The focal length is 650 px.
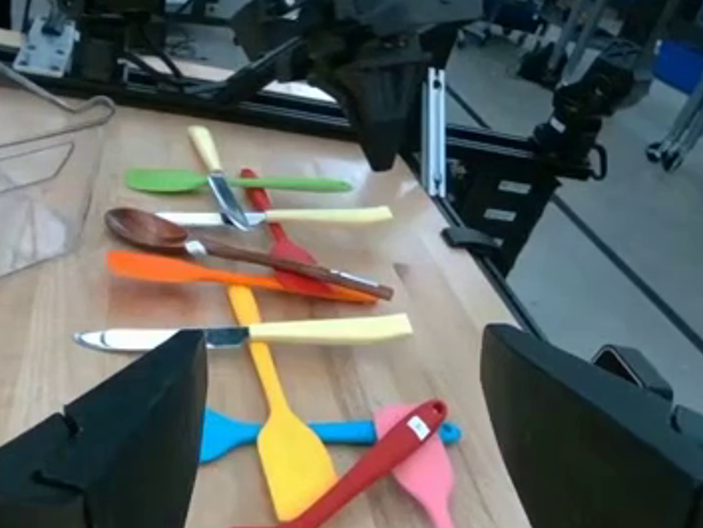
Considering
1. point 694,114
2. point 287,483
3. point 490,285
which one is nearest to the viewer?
point 287,483

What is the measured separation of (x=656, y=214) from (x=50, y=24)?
10.310 feet

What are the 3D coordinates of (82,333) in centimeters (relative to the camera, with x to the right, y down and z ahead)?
(-16.4, 4.3, 37.9)

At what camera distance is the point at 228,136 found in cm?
67.5

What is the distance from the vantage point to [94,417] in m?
0.071

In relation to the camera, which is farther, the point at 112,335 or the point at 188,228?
the point at 188,228

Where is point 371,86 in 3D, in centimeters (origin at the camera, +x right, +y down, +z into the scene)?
(1.2, -11.4, 41.2)

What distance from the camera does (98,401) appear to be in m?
0.075

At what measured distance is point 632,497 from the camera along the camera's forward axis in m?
0.072

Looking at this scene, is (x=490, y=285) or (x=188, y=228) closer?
(x=188, y=228)

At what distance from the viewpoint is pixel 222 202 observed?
53.4 centimetres

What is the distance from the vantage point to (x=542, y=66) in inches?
182.55

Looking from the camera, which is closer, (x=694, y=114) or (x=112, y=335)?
(x=112, y=335)

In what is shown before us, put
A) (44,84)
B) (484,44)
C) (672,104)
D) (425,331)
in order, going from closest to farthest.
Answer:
(425,331), (44,84), (672,104), (484,44)

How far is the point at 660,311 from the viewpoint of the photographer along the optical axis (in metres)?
2.454

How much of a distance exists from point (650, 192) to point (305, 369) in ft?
11.492

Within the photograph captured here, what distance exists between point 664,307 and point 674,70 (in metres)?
2.160

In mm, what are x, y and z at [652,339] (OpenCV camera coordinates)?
(991, 249, 2276)

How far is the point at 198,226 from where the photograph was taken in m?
0.510

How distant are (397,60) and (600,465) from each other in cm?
35.7

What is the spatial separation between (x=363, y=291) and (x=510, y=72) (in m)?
4.648

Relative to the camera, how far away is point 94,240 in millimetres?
460

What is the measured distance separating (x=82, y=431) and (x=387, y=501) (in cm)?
30.7
